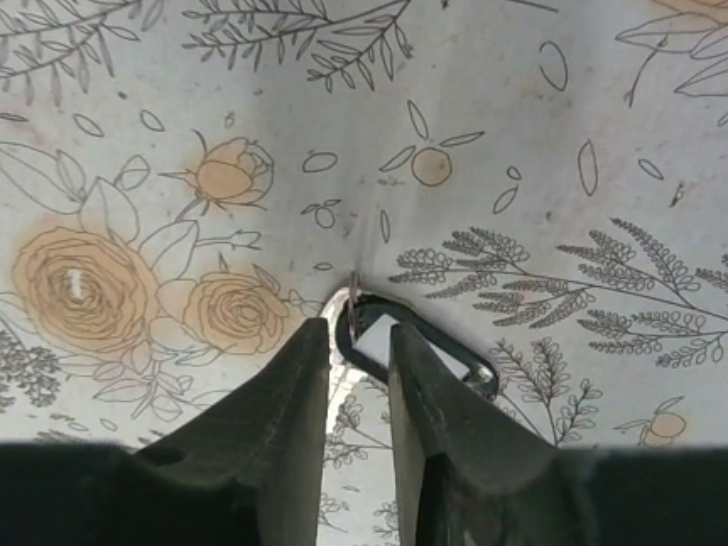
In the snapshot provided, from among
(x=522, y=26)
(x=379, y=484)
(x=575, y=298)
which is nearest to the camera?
(x=522, y=26)

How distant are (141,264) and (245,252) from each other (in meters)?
0.028

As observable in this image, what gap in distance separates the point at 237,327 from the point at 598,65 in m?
0.108

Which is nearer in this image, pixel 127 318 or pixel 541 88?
pixel 541 88

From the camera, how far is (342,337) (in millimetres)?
174

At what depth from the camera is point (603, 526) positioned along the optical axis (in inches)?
1.27

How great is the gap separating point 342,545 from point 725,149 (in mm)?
161

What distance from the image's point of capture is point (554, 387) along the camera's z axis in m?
0.177

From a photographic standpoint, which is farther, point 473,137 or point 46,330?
point 46,330

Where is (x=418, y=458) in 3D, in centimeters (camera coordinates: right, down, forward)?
(0.6, 2.1, 7.5)

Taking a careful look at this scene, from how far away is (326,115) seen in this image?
145 millimetres

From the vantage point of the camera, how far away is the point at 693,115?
13.9 centimetres

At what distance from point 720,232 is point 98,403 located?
172 mm

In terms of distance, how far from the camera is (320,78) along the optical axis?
0.464 ft

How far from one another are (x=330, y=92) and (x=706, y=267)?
3.83 inches

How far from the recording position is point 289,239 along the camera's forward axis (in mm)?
162

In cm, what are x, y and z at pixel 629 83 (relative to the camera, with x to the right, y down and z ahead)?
(5.5, -4.0, 13.7)

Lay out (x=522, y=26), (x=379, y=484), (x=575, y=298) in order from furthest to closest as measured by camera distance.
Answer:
(x=379, y=484)
(x=575, y=298)
(x=522, y=26)

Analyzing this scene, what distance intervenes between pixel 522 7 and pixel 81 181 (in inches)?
4.26

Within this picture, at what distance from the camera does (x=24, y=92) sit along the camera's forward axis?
14.8 cm

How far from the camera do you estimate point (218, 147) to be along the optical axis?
151 mm

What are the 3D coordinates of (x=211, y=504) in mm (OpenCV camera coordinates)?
(-10, 16, 46)

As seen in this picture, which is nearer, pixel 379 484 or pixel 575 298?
pixel 575 298
